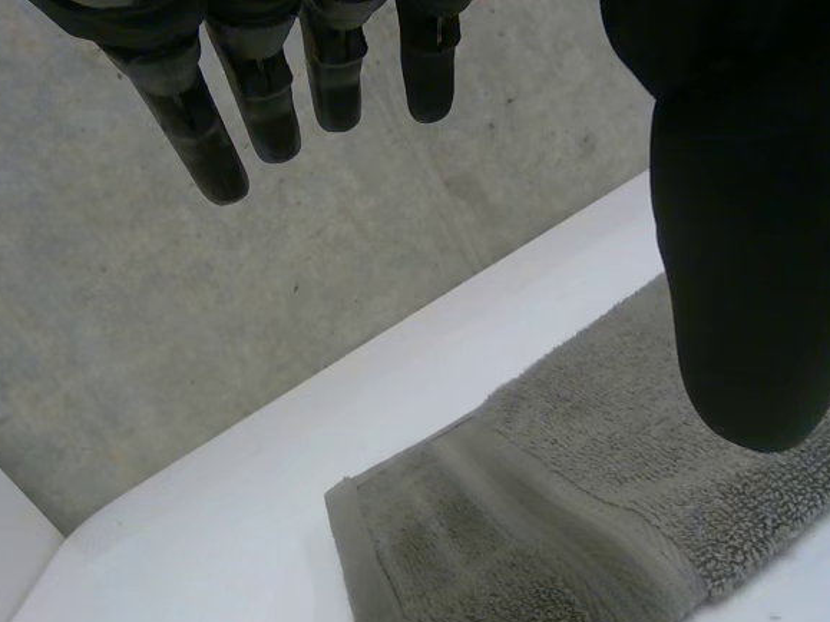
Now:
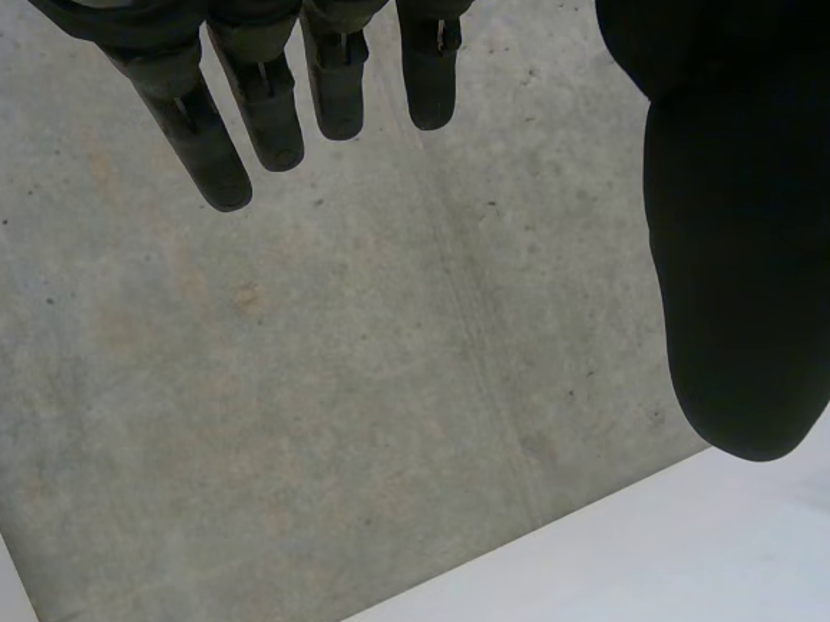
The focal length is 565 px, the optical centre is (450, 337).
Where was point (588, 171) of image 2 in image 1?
out of view
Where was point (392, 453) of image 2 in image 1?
[307, 211]
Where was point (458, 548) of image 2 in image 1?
[397, 303]
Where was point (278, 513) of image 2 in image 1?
[197, 290]
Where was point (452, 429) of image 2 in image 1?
[368, 177]
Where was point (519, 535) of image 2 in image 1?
[459, 283]
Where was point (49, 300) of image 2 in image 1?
out of view
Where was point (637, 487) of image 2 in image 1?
[574, 218]
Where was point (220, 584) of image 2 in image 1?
[152, 370]
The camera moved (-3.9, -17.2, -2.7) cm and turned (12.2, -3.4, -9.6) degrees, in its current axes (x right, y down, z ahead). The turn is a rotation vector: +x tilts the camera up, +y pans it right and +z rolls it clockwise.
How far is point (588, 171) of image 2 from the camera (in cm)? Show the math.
Same point in image 1: out of view, so can't triangulate
Depth by eye ≈ 76.5 cm
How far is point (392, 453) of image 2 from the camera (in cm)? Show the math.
Same point in image 1: (307, 211)
Lens distortion: small
Corrected for the turn = (307, 211) rotated by (-12.2, 3.4, 9.6) degrees = (358, 315)
Shift in y = 315 - 453 = -138 px
Pixels from centre = 315 - 337 = -22 px
Depth = (focal length · move down - pixels from centre · move ahead) / shift = (565 · (-17.2) - (-22) · (-2.7)) / (-138) = (-9718 - 59.4) / (-138) = -9777.4 / (-138) = 70.9 cm
